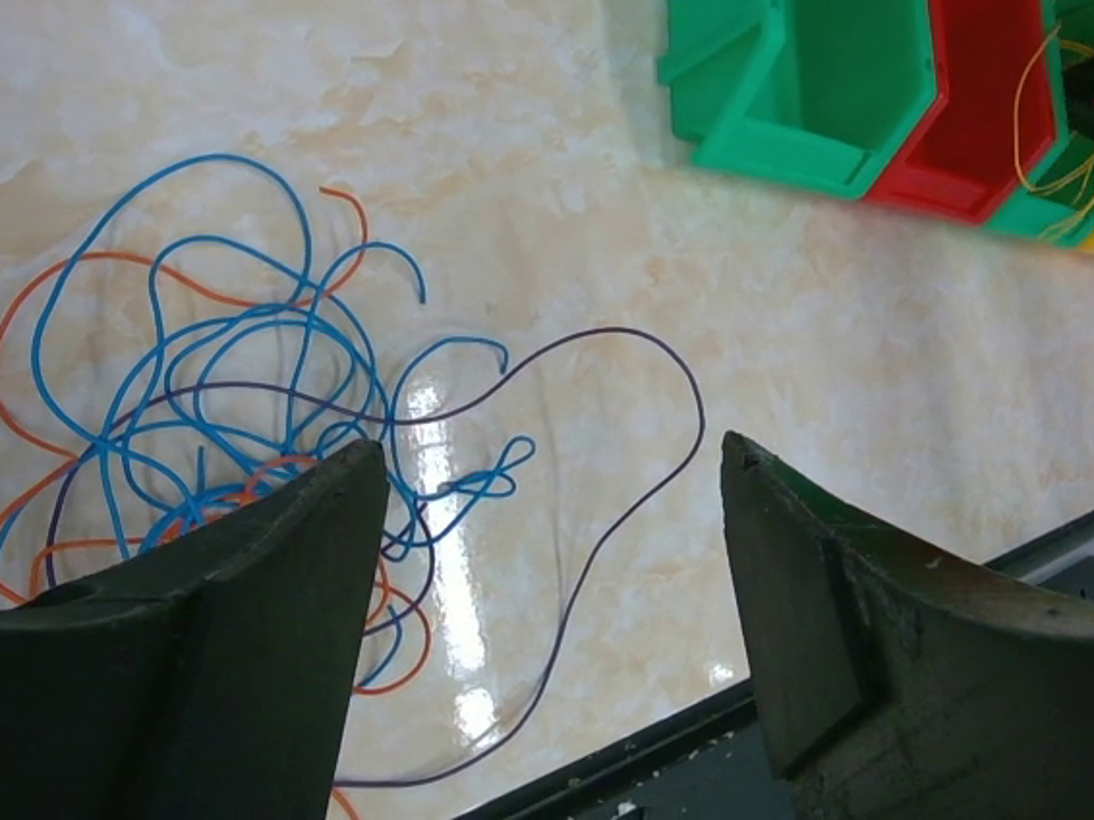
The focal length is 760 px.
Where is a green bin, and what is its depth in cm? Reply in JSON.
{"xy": [799, 62], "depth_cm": 44.9}
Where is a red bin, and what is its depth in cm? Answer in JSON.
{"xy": [971, 49], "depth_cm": 48.2}
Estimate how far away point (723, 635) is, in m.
0.370
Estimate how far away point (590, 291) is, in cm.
35.3
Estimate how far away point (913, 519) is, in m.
0.457
